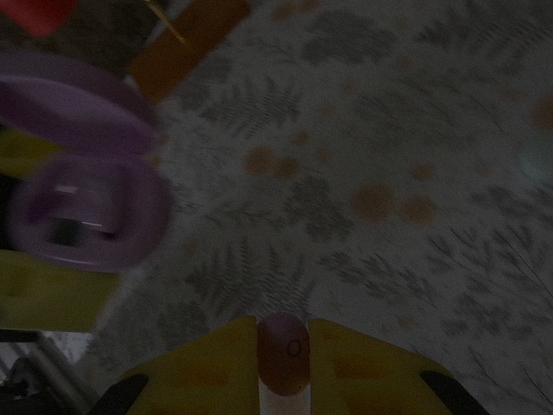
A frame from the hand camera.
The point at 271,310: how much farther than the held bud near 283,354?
The point at 271,310 is 0.243 m farther back.
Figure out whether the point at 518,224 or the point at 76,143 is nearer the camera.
The point at 76,143 sits closer.
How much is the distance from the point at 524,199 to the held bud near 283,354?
0.272 m or so.
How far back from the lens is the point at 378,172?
The point at 378,172 sits about 0.331 m away.
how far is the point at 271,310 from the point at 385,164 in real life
That's roughly 0.181 m.
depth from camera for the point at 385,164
That's 0.331 m.
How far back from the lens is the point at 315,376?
It's roughly 0.064 m from the lens.
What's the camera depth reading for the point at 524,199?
It's roughly 0.269 m from the lens.
